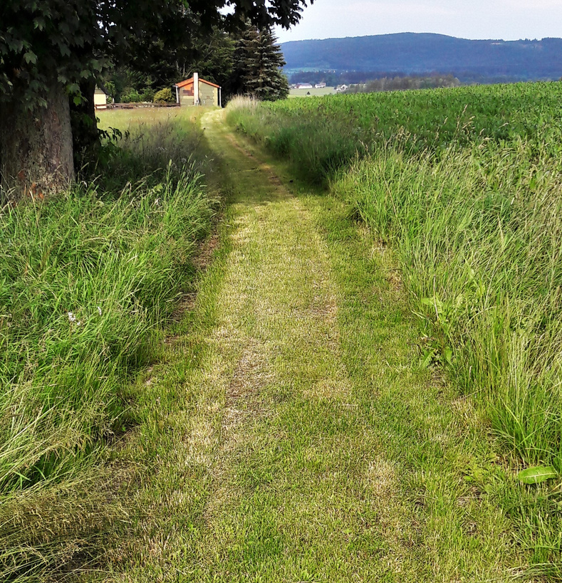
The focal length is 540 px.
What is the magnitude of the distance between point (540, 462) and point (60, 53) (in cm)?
610

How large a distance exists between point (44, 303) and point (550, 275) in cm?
403

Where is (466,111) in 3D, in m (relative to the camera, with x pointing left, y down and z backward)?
(-5.18, -5.02, -14.87)

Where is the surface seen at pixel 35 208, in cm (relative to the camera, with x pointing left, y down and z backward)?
(284, -97, -636)

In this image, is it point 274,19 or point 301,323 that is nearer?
point 301,323

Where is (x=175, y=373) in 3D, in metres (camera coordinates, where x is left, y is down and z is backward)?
(0.87, 0.67, -4.53)

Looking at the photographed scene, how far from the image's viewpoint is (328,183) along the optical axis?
412 inches

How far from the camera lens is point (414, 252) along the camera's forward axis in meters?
5.86

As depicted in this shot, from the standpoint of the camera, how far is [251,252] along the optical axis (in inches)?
296

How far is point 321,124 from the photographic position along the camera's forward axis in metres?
14.5

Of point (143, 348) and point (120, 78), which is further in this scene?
point (120, 78)

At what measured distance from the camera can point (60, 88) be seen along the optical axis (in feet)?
23.5

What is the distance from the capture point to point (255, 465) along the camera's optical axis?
3478mm

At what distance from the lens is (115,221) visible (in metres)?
6.22

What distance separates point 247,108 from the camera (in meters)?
26.4

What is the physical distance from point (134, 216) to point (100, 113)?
2118cm

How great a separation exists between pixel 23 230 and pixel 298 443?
11.7 feet

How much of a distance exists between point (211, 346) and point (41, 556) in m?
2.55

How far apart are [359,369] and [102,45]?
16.5 feet

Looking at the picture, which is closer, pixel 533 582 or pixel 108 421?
pixel 533 582

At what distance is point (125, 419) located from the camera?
396 cm

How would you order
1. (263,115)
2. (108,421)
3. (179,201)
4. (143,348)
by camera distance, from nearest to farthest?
(108,421) → (143,348) → (179,201) → (263,115)

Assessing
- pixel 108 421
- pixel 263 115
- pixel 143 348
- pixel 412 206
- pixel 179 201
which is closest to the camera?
pixel 108 421
